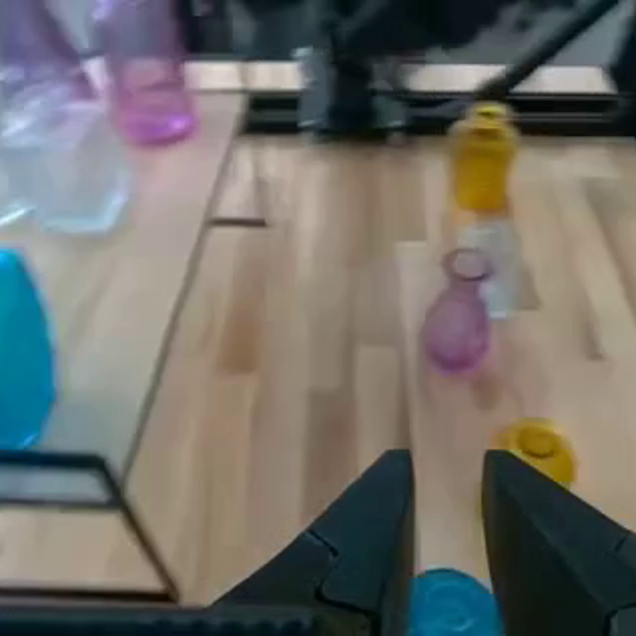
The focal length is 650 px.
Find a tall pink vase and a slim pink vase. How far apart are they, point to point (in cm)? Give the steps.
Tall pink vase: at (39, 61), depth ≈ 48.9 cm
Slim pink vase: at (149, 93), depth ≈ 50.3 cm
Difference across the image ≈ 8.1 cm
Depth difference = 50.3 - 48.9 = 1.4 cm
Total distance = √(difference across the image² + depth difference²) = √(8.1² + 1.4²) = 8.2 cm
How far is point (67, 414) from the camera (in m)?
0.351
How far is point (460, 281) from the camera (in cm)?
49.3
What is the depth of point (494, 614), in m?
0.351
